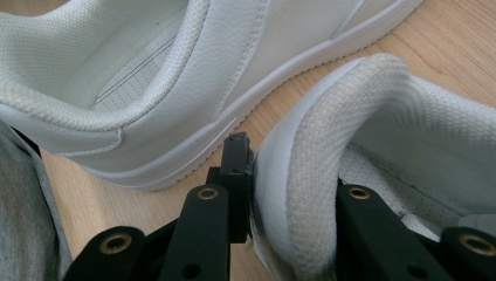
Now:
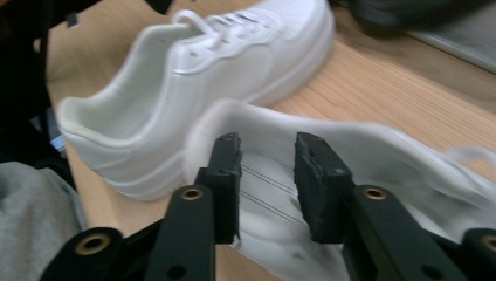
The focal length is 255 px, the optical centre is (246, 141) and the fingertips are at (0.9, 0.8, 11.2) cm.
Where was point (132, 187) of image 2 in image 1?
[130, 178]
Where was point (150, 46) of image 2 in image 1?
out of view
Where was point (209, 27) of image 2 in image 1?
out of view
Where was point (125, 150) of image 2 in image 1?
[111, 133]
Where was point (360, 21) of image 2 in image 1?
out of view
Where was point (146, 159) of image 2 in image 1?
[151, 141]
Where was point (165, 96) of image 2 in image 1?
[190, 33]
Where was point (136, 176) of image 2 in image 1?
[135, 163]
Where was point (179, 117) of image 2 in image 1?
[212, 76]
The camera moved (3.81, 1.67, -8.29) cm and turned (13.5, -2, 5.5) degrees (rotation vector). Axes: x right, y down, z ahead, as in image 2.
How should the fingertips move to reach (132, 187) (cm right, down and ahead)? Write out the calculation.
Match in image 1: (130, 178)
Lens distortion: small
Without the rotation = (130, 178) rotated by (-13.5, 2, -5.5) degrees = (140, 253)
Parallax in y = 253 - 187 = 66 px
Pixels from centre = 253 - 141 = 112 px
Depth = (focal length · move down - pixels from centre · move ahead) / parallax = (255 · 1.67 - 112 · (-8.29)) / 66 = (425.85 - (-928.48)) / 66 = 1354.33 / 66 = 20.5 cm
Right of the camera = (x - centre x) · depth / focal length = (132 - 246) · 20.5 / 255 = -9.2 cm
Down from the camera = (y - centre y) · depth / focal length = (187 - 141) · 20.5 / 255 = 3.7 cm
Offset = (right, down, depth) - fingertips = (-9.2, 3.7, 20.5) - (0.9, 0.8, 11.2) = (-10.1, 2.9, 9.3) cm
Between the fingers? no
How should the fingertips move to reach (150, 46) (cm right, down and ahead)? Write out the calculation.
Match in image 1: out of view, so can't triangulate
Depth ≈ 20.1 cm
Right of the camera = (x - centre x) · depth / focal length = (150 - 246) · 20.1 / 255 = -7.6 cm
Down from the camera = (y - centre y) · depth / focal length = (46 - 141) · 20.1 / 255 = -7.5 cm
Offset = (right, down, depth) - fingertips = (-7.6, -7.5, 20.1) - (0.9, 0.8, 11.2) = (-8.5, -8.3, 8.9) cm
Between the fingers? no
